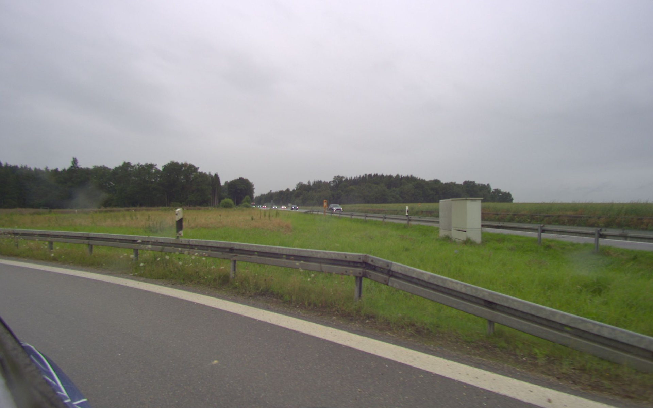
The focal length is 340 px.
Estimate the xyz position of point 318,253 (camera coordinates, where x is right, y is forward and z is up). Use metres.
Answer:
(-0.09, 9.14, -1.32)

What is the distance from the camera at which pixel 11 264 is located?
8523 millimetres

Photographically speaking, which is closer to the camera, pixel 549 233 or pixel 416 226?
pixel 549 233

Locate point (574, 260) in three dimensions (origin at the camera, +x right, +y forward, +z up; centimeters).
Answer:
(712, 952, -156)

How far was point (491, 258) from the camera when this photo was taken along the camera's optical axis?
859 centimetres

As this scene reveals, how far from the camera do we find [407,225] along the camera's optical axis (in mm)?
21312

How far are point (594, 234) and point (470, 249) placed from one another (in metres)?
3.62

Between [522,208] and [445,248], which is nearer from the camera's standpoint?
[445,248]

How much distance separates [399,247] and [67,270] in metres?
8.52

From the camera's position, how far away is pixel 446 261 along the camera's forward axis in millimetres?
8114

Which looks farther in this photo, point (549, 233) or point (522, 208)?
point (522, 208)

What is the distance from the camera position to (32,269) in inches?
307

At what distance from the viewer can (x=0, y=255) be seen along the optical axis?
9.93m

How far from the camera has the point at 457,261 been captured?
26.9 ft

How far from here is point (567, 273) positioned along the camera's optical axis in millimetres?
6746

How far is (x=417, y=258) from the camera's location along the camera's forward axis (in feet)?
28.0

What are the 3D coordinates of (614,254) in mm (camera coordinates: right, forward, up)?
(8041, 9320, -1370)

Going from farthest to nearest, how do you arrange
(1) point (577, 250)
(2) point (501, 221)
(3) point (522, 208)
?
(3) point (522, 208) → (2) point (501, 221) → (1) point (577, 250)

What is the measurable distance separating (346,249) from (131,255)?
578 cm

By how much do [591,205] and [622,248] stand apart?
18.1 m

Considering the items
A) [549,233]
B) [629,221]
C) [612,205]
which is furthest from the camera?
[612,205]

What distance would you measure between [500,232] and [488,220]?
71cm

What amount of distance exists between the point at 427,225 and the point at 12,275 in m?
18.7
